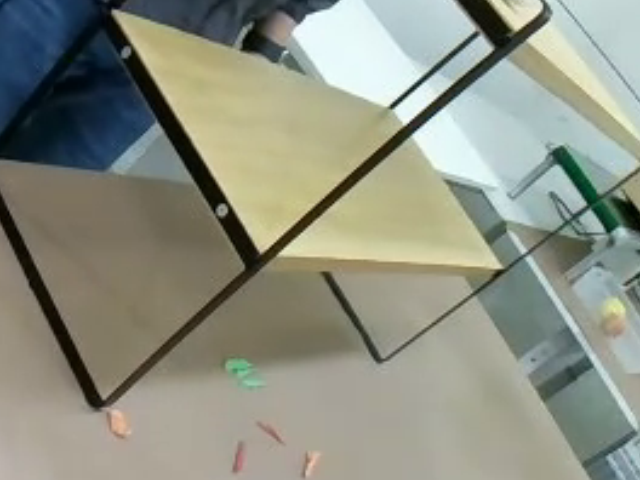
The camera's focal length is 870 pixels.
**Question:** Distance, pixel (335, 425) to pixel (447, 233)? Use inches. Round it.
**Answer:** 8 inches

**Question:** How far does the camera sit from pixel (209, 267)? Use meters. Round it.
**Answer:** 0.80 meters

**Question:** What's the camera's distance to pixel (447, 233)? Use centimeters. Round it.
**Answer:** 77 centimeters

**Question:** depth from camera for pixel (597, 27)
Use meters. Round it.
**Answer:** 3.82 meters

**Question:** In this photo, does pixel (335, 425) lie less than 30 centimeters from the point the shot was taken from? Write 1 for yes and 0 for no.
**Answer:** 0

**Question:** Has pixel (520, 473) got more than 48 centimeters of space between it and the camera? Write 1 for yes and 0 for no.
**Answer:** 1

